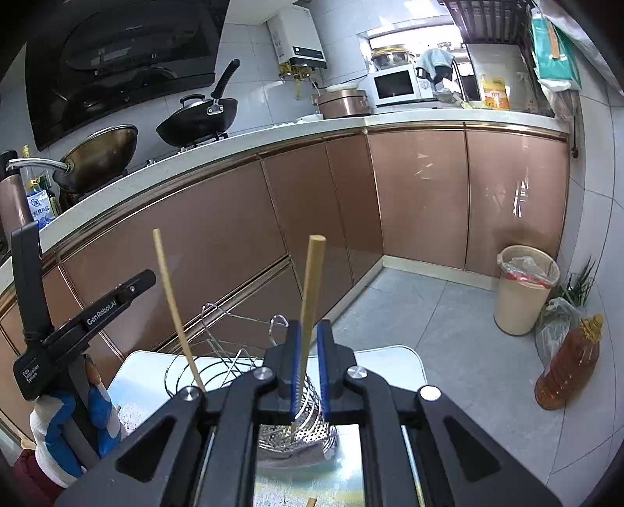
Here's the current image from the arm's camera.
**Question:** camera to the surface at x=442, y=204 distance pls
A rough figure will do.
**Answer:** 87 cm

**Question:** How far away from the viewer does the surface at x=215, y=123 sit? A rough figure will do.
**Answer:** 65 cm

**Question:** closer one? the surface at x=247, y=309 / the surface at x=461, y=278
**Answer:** the surface at x=247, y=309

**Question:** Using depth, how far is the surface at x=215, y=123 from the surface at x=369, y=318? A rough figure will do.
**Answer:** 96 cm

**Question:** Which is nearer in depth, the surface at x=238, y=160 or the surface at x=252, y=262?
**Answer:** the surface at x=238, y=160

